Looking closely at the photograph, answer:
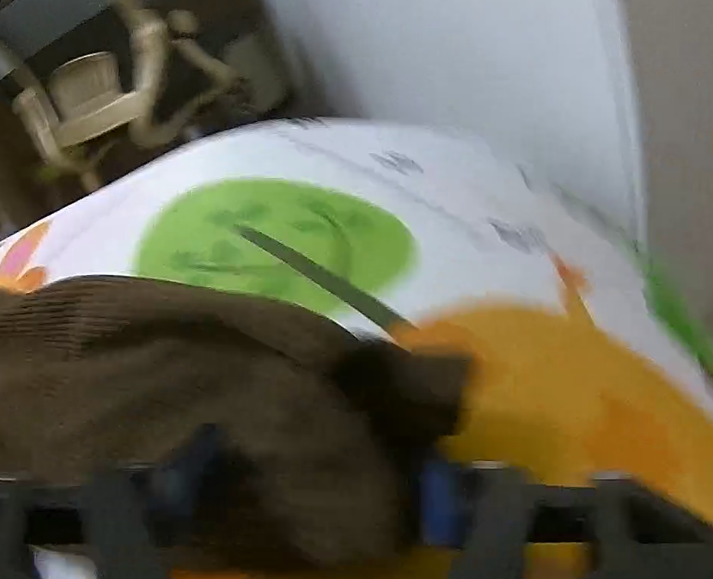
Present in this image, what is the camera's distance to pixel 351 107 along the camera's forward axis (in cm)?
138.1

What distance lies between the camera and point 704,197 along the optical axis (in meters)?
0.592

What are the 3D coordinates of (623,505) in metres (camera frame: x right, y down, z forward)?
(0.042, 0.033, 0.076)

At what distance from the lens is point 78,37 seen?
1.066 m

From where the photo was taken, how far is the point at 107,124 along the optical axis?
1.064 meters

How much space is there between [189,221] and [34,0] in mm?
1180

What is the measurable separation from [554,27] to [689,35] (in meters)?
0.146

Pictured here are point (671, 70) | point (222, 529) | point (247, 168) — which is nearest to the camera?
point (222, 529)

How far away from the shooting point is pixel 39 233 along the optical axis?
36.8cm

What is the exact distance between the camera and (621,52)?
449 mm

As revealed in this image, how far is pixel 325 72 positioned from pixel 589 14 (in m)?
1.026

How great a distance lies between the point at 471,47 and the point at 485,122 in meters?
0.132

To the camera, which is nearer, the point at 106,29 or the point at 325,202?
the point at 325,202

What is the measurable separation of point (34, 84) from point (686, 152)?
1312 millimetres

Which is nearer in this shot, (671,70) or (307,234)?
(307,234)

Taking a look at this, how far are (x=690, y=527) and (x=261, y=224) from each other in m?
0.247

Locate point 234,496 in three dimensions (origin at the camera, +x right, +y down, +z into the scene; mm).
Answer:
(-27, 46, 119)

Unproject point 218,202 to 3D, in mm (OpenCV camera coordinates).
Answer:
(-77, -49, 310)

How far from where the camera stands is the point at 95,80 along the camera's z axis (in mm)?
1056

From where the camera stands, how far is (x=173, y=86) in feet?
3.529

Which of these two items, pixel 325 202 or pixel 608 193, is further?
pixel 608 193

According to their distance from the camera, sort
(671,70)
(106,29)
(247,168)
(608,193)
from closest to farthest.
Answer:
(247,168)
(671,70)
(608,193)
(106,29)

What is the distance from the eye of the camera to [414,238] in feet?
0.873
